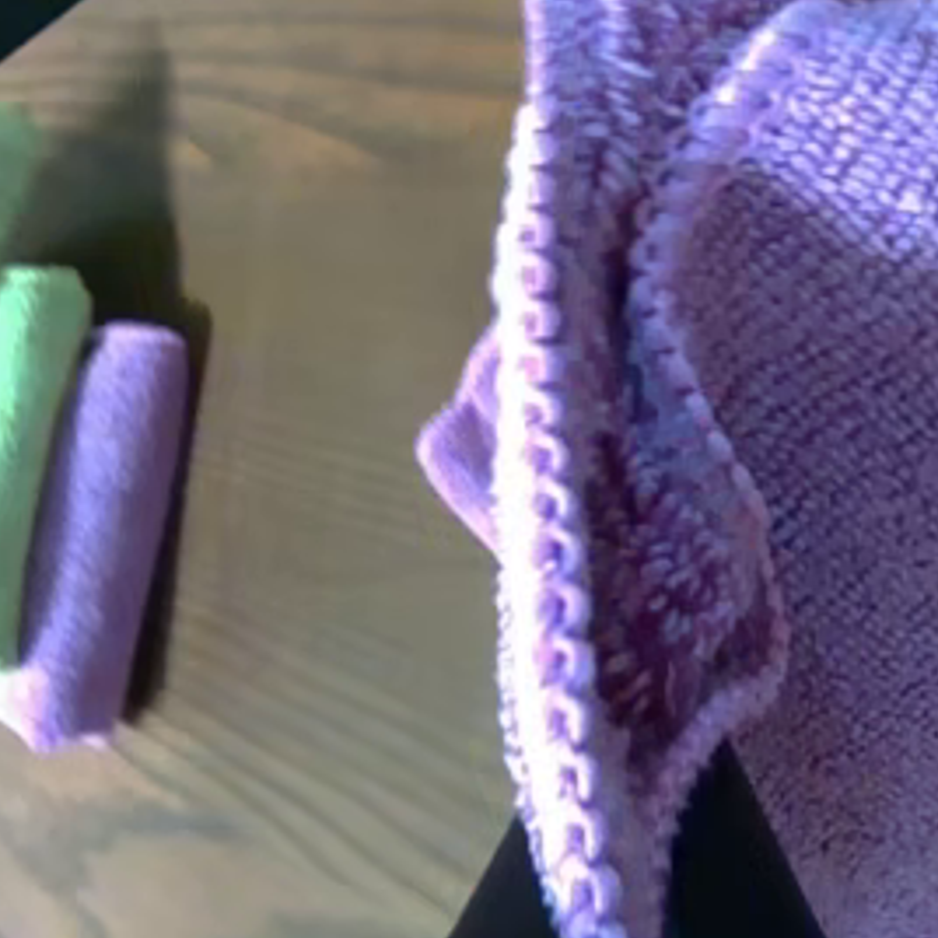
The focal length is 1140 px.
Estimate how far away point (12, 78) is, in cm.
42.4
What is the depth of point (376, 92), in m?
0.303
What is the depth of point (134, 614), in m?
0.320
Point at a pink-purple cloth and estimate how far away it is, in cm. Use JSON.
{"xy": [120, 442], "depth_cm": 31.5}
